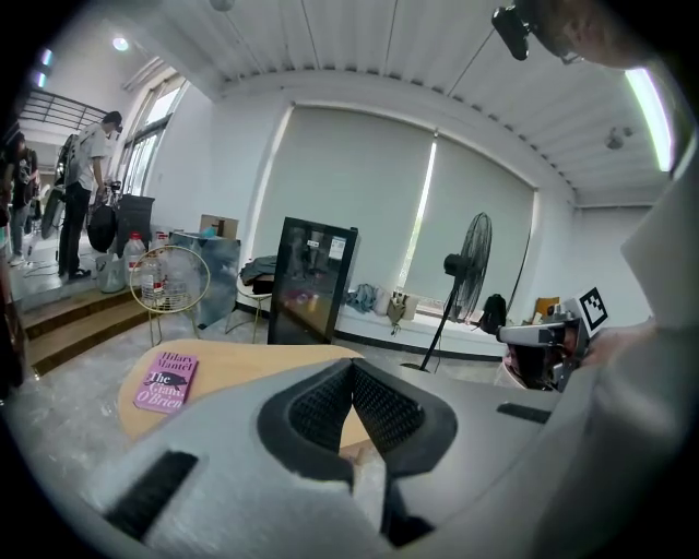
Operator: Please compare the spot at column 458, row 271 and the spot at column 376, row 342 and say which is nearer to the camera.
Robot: spot at column 458, row 271
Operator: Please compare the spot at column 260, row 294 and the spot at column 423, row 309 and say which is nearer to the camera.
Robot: spot at column 260, row 294
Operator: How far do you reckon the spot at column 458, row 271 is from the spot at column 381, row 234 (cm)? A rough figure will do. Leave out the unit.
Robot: 91
